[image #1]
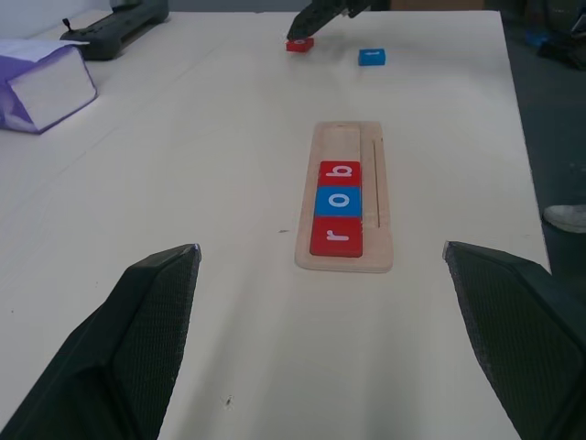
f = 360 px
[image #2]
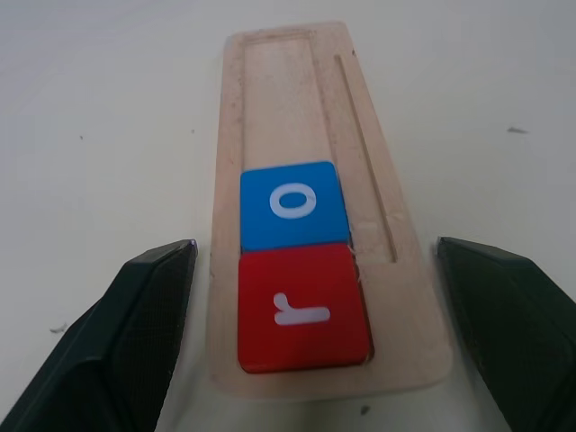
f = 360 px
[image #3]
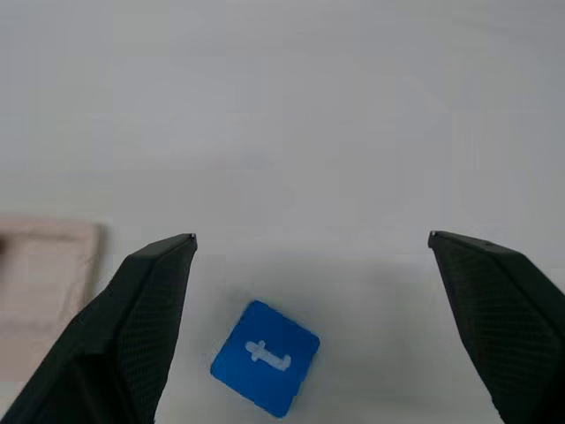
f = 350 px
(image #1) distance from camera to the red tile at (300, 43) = 0.467 metres
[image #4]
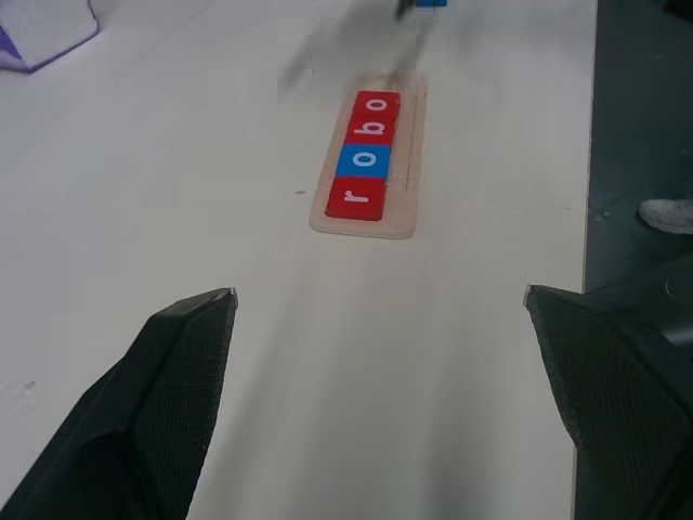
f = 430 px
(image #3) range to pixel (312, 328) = 0.136 metres
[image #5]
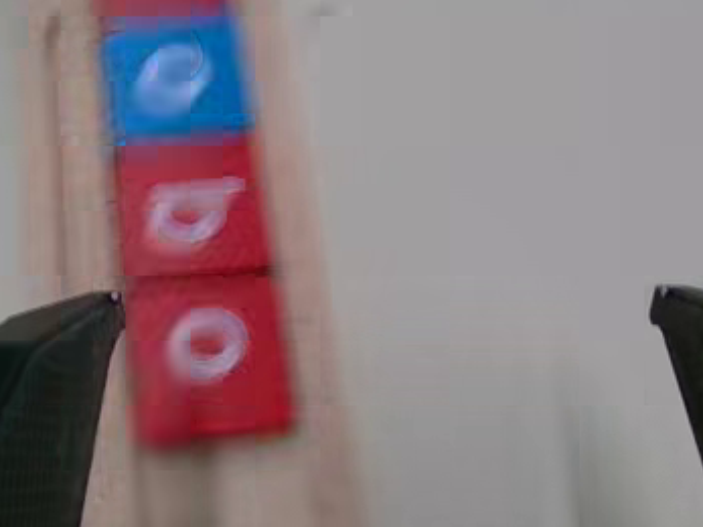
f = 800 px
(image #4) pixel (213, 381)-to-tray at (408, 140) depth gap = 0.197 metres
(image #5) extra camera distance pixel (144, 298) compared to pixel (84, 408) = 0.069 metres
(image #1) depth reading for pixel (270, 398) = 0.173 metres
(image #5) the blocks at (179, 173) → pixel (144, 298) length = 0.028 metres
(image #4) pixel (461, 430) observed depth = 0.174 metres
